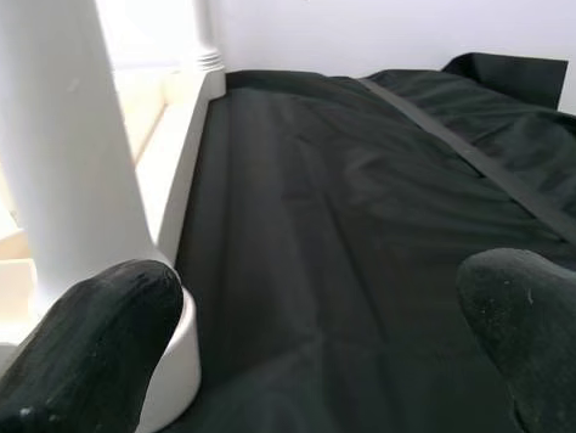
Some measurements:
What distance is the spot at column 299, row 431 from the camera at (inches)? -> approximately 6.2 inches
Is it the spot at column 102, row 235 or the spot at column 247, row 4 that's closer to the camera? -> the spot at column 102, row 235
In this image, is the spot at column 60, row 259 over 13 inches away from the camera? -> nope
How far back from the lens is the spot at column 86, row 150 (inches)? -> approximately 5.4 inches
